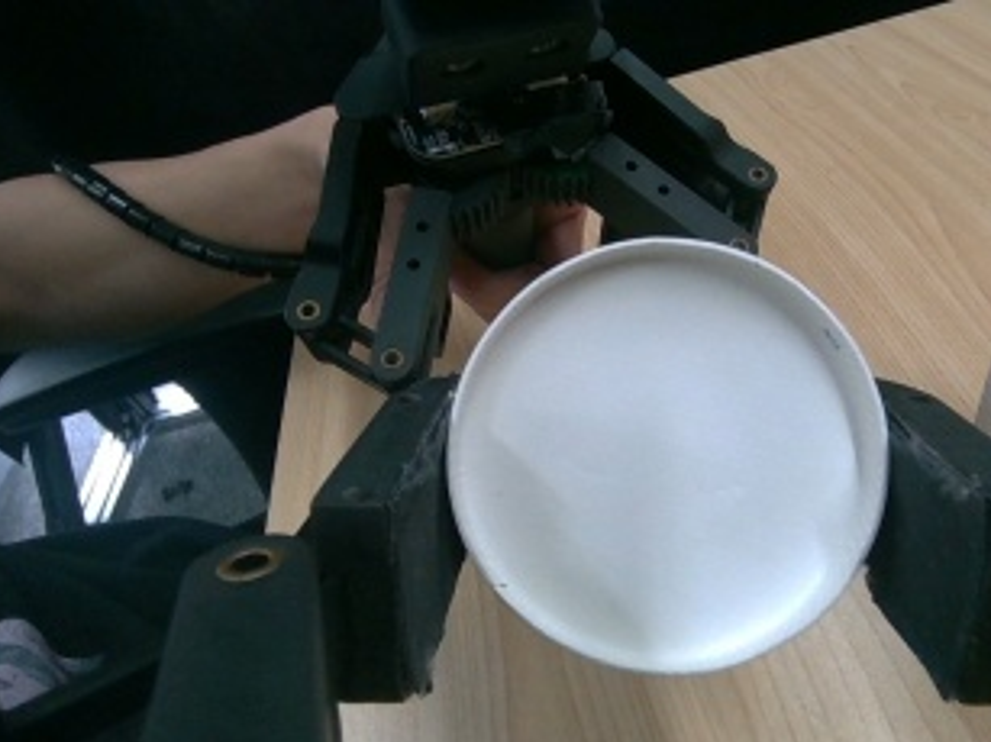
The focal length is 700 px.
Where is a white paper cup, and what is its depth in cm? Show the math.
Pixel: (666, 446)
Edges: (514, 302), (822, 610)
Apparent size = sqrt((822 - 514)^2 + (610 - 302)^2) = 436 px
Physical size ≈ 5.3 cm
Depth = focal length * physical size / apparent size = 700 * 5.3 / 436 = 8.5 cm
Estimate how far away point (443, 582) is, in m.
0.09
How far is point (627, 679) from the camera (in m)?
0.21
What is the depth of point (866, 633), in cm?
20.7
